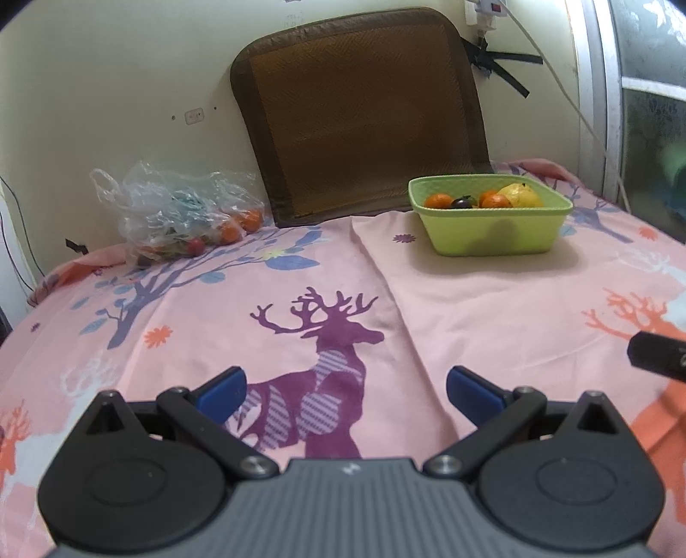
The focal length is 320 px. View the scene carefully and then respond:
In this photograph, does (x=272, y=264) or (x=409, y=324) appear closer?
(x=409, y=324)

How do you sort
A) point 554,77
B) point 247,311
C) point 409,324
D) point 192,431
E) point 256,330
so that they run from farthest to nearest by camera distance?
point 554,77
point 247,311
point 256,330
point 409,324
point 192,431

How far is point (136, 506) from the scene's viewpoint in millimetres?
38

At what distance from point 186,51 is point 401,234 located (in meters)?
0.46

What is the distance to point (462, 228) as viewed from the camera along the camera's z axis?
275 mm

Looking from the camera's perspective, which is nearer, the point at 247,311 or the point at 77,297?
the point at 247,311

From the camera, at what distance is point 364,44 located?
0.38m

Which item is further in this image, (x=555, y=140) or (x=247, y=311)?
(x=555, y=140)

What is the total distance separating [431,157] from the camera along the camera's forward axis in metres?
0.48

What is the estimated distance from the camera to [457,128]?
45.7cm

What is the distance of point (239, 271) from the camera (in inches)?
13.67

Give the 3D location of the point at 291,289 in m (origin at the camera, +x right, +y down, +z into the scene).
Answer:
(-0.054, -0.005, 0.293)

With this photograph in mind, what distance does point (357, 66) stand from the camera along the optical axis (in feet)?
1.29

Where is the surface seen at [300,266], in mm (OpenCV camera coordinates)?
(-53, -29, 332)

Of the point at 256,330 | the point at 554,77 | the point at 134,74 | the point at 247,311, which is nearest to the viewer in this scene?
the point at 256,330

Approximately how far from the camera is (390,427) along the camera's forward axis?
0.16 metres

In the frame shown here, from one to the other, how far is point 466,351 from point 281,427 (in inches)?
4.80

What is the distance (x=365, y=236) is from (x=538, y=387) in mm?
249

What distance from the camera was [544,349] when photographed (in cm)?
18.1

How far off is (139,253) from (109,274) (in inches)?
4.37

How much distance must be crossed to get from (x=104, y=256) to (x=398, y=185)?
0.55 metres

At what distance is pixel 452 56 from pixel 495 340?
463 millimetres

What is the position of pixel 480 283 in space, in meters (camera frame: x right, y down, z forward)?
(0.110, -0.010, 0.253)
